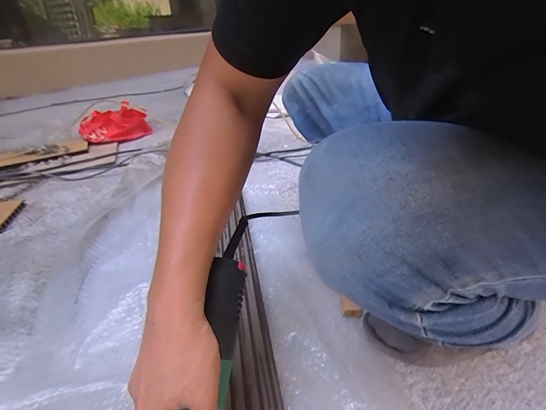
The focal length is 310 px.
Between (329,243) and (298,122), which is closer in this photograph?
(329,243)

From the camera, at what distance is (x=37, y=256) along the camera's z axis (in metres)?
0.768

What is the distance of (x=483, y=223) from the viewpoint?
0.192 meters

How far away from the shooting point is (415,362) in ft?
1.515

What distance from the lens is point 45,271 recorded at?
71.7cm

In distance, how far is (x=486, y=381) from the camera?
17.64 inches

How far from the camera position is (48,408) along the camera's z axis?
407mm

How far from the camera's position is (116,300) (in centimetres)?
56.1

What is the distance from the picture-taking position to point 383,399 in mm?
424

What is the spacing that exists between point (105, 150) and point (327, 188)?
1.370 metres

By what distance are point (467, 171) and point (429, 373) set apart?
15.80 inches

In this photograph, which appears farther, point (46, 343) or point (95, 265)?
point (95, 265)

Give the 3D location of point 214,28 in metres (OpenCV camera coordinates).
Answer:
(-0.059, -0.177, 0.307)

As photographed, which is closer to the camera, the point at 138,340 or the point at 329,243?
the point at 329,243

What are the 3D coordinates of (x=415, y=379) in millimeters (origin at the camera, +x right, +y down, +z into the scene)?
(212, 260, 456)

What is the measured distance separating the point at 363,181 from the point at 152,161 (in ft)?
3.266

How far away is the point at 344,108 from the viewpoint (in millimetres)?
620

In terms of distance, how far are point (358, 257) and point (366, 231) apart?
0.064 ft

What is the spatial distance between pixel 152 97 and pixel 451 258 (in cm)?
252.1

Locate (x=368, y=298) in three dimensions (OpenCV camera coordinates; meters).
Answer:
(0.067, 0.065, 0.215)

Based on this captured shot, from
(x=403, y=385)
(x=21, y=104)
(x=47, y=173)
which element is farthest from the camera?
(x=21, y=104)

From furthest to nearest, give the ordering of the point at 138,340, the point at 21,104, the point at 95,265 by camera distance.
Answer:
the point at 21,104 > the point at 95,265 > the point at 138,340

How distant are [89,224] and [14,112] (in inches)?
73.78
